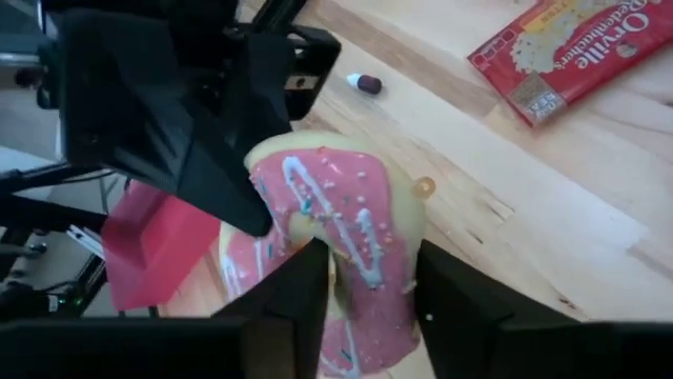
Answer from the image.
(1) If you trim the photo inward from its right edge, which gets cut off first, the red food packet near <573, 41> or the doughnut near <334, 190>?
Solution: The red food packet
(2) In a left-to-right scan of the image, is the red food packet near <573, 41> met before or after the midpoint?
Solution: After
(3) Would the red food packet near <573, 41> lead if the red food packet near <573, 41> and the doughnut got reeled in toward the camera together?
Solution: No
